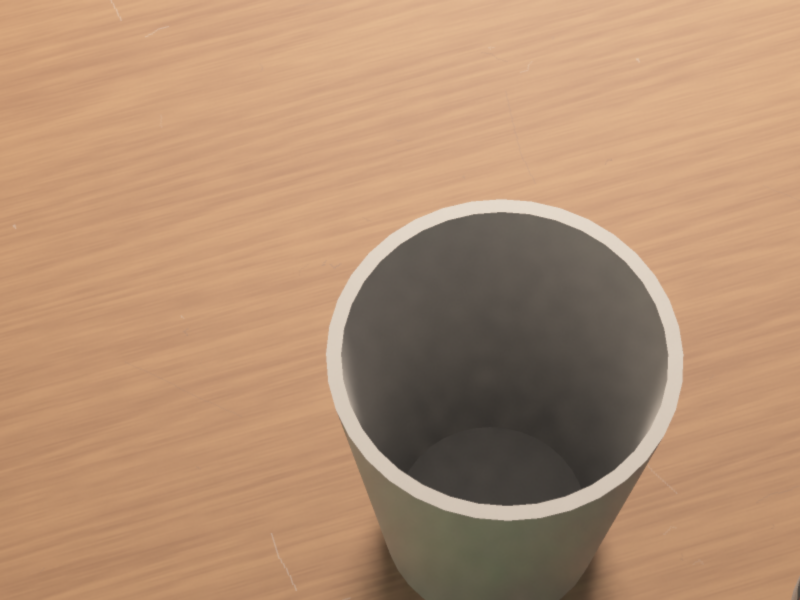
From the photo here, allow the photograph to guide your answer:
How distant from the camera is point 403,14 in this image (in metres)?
0.61

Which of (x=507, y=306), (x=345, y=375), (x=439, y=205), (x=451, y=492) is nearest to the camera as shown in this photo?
(x=345, y=375)

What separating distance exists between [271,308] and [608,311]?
0.357ft

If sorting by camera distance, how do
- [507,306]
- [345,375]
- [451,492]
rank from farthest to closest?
[451,492] > [507,306] > [345,375]

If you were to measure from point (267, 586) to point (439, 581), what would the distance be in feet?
0.16

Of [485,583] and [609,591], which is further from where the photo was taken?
[609,591]

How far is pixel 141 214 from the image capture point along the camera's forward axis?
581 millimetres

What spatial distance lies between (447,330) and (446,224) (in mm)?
39

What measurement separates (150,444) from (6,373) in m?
0.04

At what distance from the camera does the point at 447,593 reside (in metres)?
0.51

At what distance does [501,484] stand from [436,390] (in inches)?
1.20

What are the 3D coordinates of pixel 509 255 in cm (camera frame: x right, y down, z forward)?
(2.3, -0.9, 49.1)

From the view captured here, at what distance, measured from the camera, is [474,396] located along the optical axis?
1.762 ft

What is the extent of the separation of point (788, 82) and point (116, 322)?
184mm

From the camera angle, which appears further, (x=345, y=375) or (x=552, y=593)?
(x=552, y=593)

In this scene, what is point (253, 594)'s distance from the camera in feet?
1.75

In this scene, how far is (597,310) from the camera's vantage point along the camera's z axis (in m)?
0.49

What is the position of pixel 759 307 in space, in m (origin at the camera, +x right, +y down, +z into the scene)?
(0.088, 0.002, 0.568)

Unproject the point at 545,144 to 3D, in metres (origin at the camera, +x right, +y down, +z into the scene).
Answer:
(0.037, -0.040, 0.590)

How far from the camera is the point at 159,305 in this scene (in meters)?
0.57

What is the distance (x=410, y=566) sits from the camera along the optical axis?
0.51m

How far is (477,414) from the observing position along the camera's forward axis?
1.784 ft
